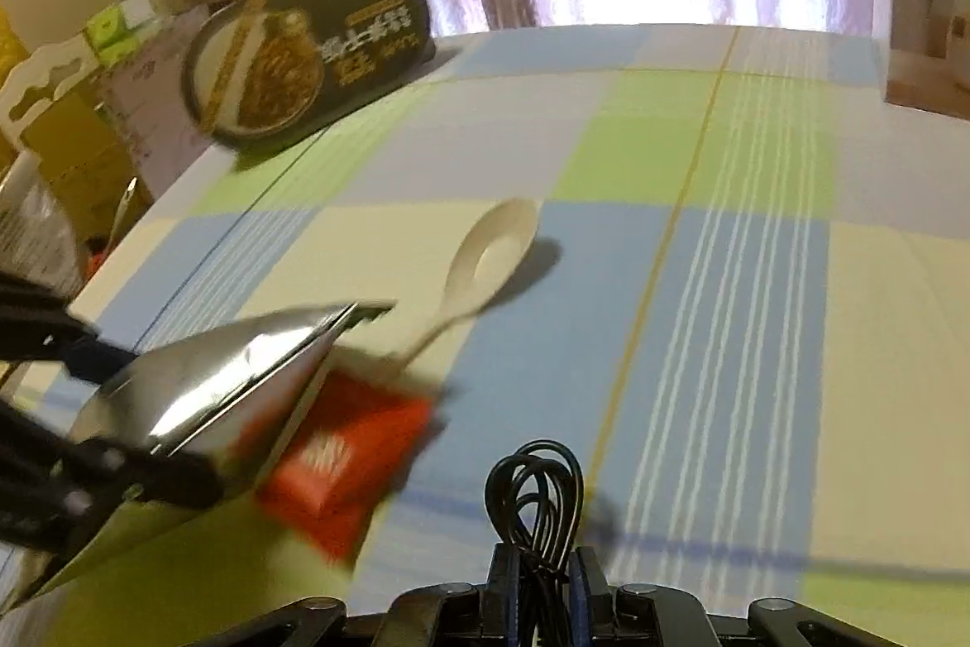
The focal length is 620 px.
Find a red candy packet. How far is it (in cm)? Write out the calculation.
Position in the image: (358, 435)
Opposite edges: (297, 434), (390, 485)
Size in the image = √((390 − 297)² + (485 − 434)²) = 106 px
Actual size ≈ 4.0 cm
Distance from the camera = focal length × actual size / size in the image = 620 × 4.0 / 106 = 23.4 cm
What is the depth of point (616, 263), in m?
0.269
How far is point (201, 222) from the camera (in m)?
0.385
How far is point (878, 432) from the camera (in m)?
0.194
